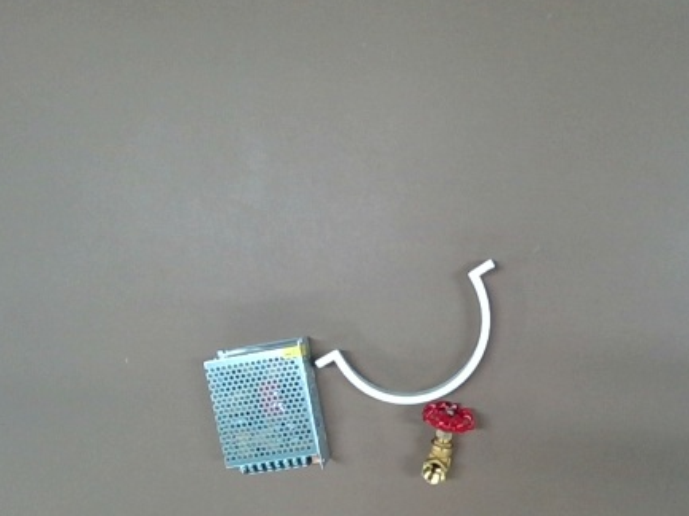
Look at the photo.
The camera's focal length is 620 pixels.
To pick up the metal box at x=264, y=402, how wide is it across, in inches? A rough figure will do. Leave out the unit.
4

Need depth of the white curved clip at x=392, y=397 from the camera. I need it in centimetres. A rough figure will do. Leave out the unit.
61

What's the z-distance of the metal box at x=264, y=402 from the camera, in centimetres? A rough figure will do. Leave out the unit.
60

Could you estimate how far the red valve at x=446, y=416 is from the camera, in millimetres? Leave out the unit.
589

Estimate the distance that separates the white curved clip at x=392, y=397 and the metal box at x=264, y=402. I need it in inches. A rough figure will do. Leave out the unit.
5

